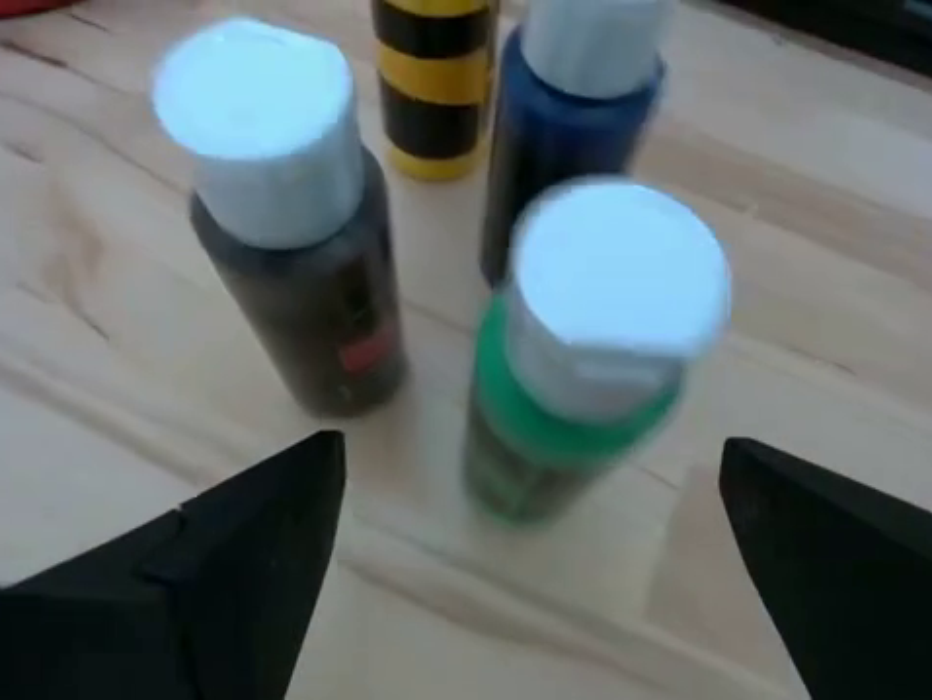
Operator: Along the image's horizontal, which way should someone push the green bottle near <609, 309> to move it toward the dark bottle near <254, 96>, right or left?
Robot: Left.
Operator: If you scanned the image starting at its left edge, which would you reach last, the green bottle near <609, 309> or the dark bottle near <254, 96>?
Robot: The green bottle.
